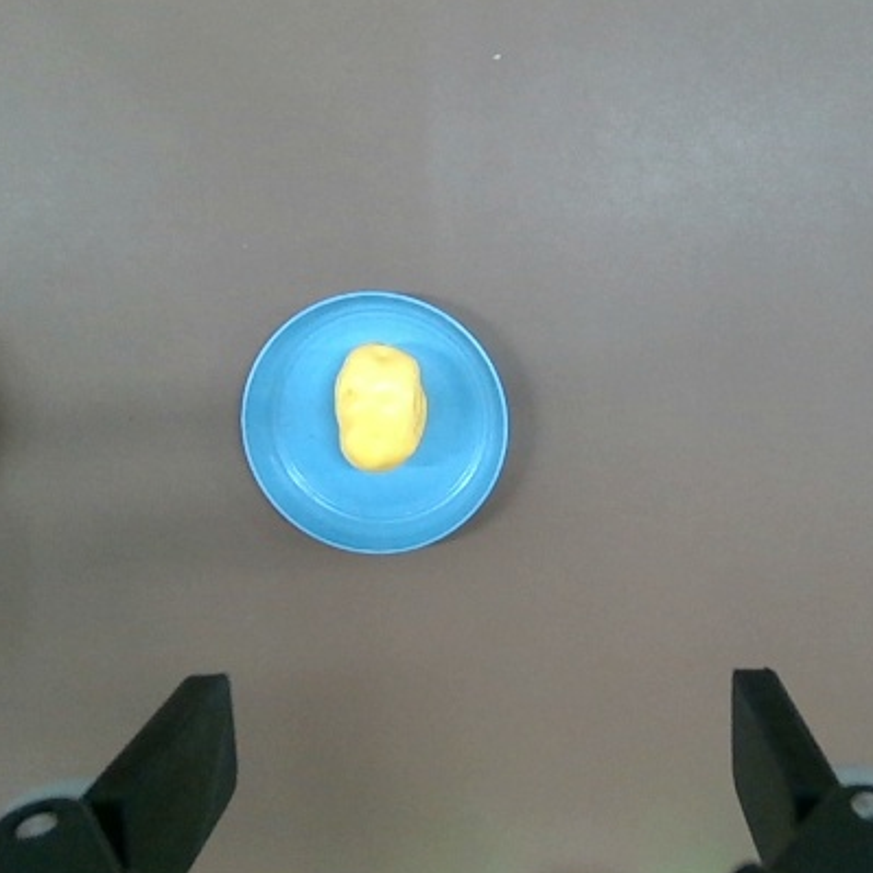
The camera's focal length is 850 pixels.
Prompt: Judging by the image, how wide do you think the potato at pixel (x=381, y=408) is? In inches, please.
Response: about 2.5 inches

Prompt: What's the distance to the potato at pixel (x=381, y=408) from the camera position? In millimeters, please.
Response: about 591 millimeters

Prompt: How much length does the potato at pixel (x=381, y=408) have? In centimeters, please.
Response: about 9.1 centimeters

